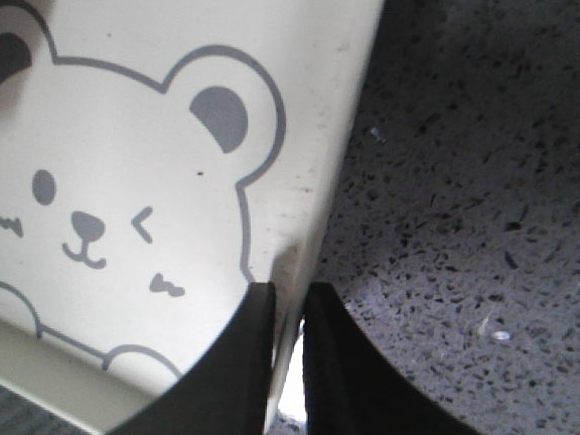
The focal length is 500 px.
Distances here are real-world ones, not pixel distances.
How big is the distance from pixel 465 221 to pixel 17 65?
13.9cm

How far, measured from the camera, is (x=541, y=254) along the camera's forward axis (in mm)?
124

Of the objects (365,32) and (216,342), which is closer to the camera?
(216,342)

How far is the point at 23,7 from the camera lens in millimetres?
145

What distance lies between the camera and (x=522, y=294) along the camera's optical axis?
12.9 centimetres

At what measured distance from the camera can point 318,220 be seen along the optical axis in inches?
5.29

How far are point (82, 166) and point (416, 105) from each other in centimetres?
10.2

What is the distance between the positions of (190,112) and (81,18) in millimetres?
42

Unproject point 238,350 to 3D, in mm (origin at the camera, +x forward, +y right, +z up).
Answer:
(89, -9, -23)

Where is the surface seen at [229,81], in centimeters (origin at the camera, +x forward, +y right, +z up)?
(13.1, -1.6, 3.6)

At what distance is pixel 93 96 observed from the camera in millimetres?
147

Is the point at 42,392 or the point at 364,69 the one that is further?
the point at 42,392

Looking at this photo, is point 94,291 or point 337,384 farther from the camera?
point 94,291

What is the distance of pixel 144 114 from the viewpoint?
0.468ft

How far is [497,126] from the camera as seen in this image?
11.9 centimetres

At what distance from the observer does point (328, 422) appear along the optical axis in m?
0.093

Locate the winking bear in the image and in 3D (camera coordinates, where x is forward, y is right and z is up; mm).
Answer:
[91,212], at (159, -63, 1)

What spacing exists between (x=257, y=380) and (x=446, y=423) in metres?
0.034
